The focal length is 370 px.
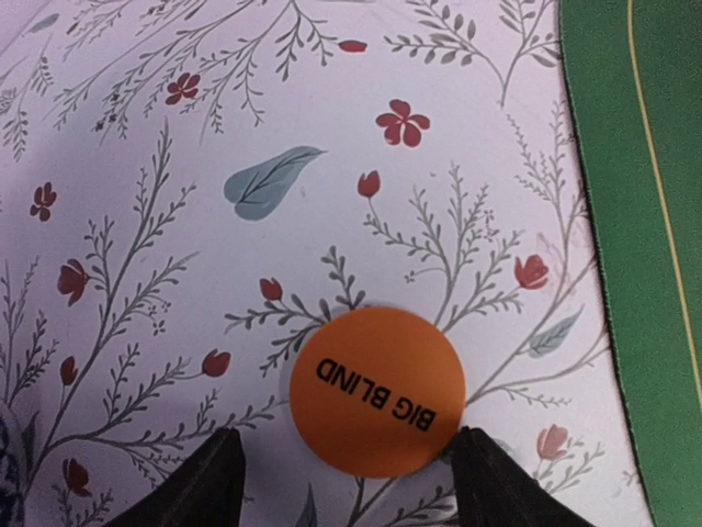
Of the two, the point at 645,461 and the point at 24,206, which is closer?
the point at 645,461

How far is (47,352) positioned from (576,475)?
18.8 centimetres

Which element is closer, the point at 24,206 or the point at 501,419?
the point at 501,419

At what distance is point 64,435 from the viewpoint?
10.0 cm

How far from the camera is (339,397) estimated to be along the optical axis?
96 mm

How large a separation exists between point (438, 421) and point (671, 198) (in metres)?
0.115

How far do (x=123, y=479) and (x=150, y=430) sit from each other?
25 millimetres

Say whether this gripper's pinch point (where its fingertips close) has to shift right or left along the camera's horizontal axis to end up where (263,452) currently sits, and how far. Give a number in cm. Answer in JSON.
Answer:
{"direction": "left", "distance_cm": 2.5}

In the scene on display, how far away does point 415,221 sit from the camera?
10.6 centimetres

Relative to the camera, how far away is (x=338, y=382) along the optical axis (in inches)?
3.81

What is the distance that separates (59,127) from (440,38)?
159 mm

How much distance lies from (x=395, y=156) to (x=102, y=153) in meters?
0.108

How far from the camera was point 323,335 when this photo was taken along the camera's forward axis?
100mm

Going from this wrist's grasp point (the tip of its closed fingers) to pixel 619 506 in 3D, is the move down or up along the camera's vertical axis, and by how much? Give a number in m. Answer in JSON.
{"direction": "down", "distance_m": 0.034}

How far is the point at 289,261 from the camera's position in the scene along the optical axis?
0.106 meters

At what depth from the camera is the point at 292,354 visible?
0.102m

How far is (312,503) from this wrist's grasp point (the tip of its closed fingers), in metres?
0.023

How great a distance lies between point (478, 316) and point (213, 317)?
77mm

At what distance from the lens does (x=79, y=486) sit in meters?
0.096

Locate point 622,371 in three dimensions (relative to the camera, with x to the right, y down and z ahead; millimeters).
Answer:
(87, 36, 93)

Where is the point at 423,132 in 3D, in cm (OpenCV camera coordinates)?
(2.4, -3.9, 11.1)

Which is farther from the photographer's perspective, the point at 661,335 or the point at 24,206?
the point at 24,206

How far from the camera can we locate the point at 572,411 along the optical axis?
9.4 cm

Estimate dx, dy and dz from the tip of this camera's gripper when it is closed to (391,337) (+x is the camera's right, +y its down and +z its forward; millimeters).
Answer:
(11, -31, 5)

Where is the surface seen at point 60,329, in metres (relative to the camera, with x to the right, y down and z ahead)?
(-0.104, 0.026, 0.107)
